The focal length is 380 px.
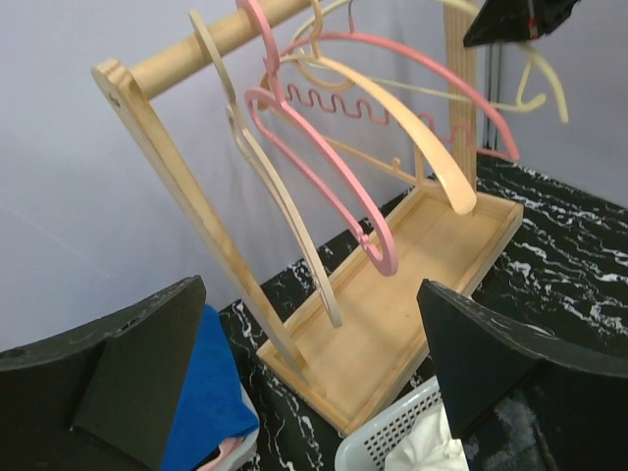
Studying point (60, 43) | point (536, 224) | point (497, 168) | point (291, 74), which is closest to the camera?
point (60, 43)

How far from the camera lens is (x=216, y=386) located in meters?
0.586

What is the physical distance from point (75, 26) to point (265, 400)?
64.5 centimetres

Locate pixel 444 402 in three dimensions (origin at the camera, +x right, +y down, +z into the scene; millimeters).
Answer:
(42, 53, 123)

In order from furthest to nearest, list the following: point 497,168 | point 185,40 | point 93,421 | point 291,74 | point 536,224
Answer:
point 497,168 > point 536,224 > point 291,74 > point 185,40 > point 93,421

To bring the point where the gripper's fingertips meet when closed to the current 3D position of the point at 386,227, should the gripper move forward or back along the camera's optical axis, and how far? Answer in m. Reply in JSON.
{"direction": "forward", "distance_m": 0.168}

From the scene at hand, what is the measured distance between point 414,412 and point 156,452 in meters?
0.491

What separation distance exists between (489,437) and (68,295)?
0.753 meters

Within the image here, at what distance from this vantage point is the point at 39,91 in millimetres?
512

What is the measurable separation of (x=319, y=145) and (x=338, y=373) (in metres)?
0.461

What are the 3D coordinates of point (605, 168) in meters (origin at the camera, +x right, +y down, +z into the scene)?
(0.629, -0.153, 0.819)

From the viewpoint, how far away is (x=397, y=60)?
2.564 ft

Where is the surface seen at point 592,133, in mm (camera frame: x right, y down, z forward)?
(590, -224, 807)

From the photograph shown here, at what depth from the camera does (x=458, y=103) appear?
692mm

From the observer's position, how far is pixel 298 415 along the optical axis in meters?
0.654

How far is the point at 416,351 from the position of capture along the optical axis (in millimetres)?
630

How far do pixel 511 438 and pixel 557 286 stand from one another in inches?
28.67

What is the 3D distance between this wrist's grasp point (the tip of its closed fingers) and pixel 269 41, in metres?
0.293

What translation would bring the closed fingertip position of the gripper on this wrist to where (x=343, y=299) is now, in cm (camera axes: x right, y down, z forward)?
(6.1, 10.6, 64.3)

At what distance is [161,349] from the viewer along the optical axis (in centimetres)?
10.9

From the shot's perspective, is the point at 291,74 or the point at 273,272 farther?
the point at 273,272

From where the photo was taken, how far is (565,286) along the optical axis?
2.249ft

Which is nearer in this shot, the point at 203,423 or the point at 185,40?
the point at 185,40

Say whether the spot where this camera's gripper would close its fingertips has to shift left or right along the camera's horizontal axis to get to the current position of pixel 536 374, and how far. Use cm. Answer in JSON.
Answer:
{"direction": "right", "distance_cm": 4.5}

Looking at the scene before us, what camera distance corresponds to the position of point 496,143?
1.038 meters

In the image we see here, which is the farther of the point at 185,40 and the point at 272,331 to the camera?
the point at 272,331

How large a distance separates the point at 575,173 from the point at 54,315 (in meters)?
1.120
